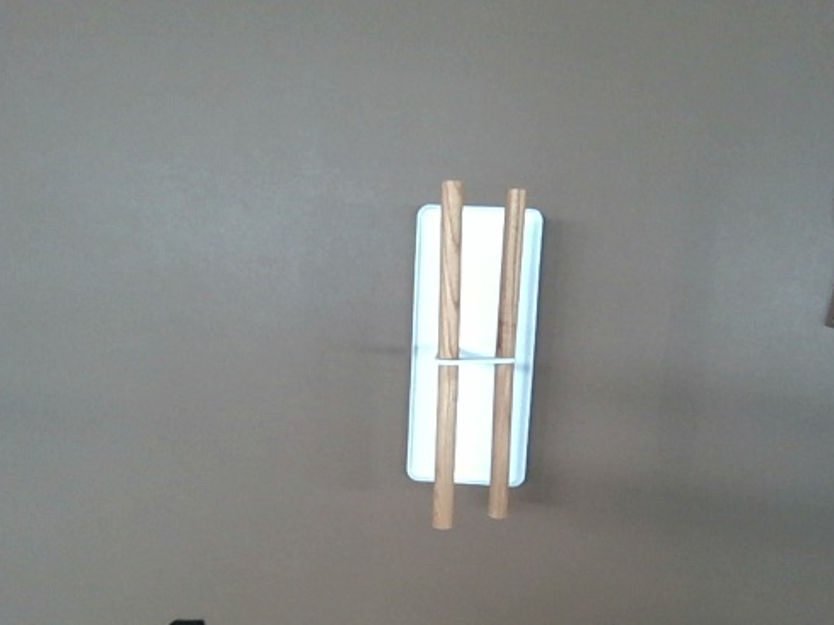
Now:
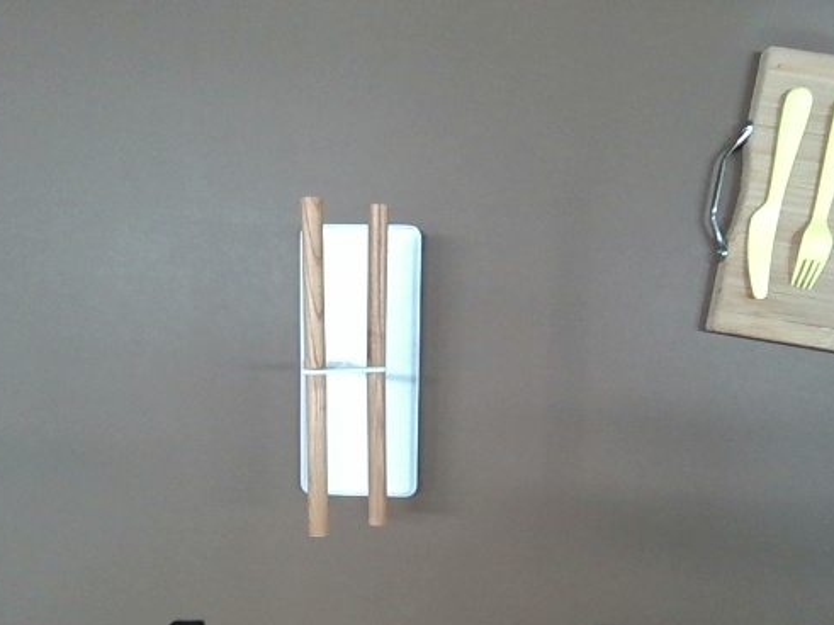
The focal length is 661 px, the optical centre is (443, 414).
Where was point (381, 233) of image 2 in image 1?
[518, 219]
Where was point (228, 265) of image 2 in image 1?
[341, 246]
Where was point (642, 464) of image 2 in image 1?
[758, 462]
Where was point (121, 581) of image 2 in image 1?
[223, 560]
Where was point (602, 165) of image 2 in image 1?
[735, 150]
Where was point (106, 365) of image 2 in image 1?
[214, 345]
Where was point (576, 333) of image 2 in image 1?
[697, 325]
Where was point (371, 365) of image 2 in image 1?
[500, 356]
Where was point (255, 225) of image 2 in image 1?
[371, 204]
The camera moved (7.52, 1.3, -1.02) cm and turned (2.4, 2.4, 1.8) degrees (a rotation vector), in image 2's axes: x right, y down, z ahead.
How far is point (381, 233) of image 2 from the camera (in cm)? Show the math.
In image 1: (518, 219)
Lens distortion: small
Corrected for the turn = (518, 219) rotated by (-2.4, -2.4, -1.8) degrees = (484, 248)
Shift in x = 484 − 381 = 103 px
Pixels from centre = 484 − 443 = 41 px
Depth = (focal length × move right − pixels from centre × move ahead) / shift = (661 × 7.52 − 41 × (-1.02)) / 103 = (4970.72 − (-41.82)) / 103 = 5012.54 / 103 = 48.7 cm
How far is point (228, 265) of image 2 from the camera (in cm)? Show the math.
In image 1: (341, 246)
Lens distortion: small
Corrected for the turn = (341, 246) rotated by (-2.4, -2.4, -1.8) degrees = (309, 278)
Shift in x = 309 − 228 = 81 px
Pixels from centre = 309 − 443 = -134 px
Depth = (focal length × move right − pixels from centre × move ahead) / shift = (661 × 7.52 − (-134) × (-1.02)) / 81 = (4970.72 − 136.68) / 81 = 4834.04 / 81 = 59.7 cm
